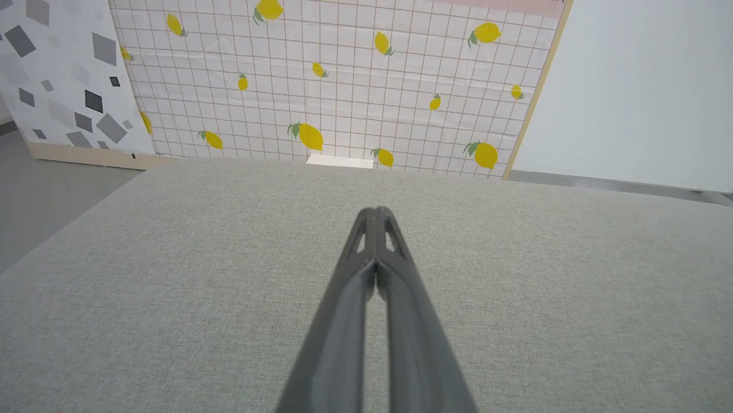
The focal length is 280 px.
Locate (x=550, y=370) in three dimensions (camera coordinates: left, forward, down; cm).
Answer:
(-12.9, 18.8, 12.3)

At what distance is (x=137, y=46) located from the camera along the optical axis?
0.807 m

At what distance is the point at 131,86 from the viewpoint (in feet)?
2.869

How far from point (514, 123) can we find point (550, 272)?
74.4cm

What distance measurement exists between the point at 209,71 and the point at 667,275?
42.37 inches

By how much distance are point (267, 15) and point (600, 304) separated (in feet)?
3.004

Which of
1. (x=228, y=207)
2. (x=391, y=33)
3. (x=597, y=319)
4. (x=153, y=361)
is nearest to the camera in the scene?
(x=153, y=361)

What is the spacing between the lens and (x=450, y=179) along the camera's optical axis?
1.412 ft

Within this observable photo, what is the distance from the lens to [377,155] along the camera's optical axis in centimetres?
96.1

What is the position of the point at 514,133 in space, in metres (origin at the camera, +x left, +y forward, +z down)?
(-0.482, 0.893, -0.200)

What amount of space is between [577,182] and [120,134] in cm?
180.3

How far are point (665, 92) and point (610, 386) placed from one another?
4.376 feet

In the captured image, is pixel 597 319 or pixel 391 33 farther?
pixel 391 33

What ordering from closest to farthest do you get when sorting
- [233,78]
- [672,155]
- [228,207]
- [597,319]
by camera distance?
[597,319]
[228,207]
[233,78]
[672,155]

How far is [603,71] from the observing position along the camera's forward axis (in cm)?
95.4

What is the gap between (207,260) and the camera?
253 mm

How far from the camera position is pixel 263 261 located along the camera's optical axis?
255mm

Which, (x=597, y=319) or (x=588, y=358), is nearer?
(x=588, y=358)

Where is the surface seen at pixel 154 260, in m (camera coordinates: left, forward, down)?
(0.193, 0.251, 0.060)

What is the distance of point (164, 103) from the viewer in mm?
901

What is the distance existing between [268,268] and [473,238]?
209 mm

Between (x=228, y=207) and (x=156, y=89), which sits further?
(x=156, y=89)

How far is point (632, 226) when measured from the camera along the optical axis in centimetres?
35.2
